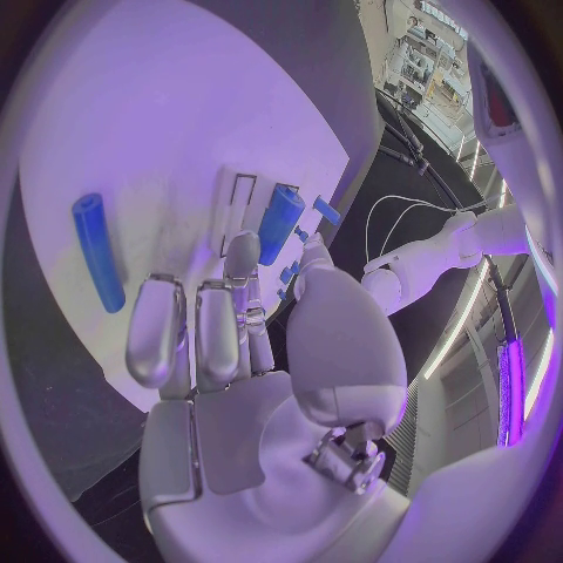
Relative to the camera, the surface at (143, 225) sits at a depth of 7 centimeters.
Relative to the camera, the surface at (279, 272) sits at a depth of 29 centimeters.
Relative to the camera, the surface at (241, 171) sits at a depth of 10 centimeters.
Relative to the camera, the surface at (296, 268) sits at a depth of 32 centimeters.
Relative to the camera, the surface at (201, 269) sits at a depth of 13 centimeters.
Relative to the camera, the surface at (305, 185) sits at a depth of 19 centimeters.
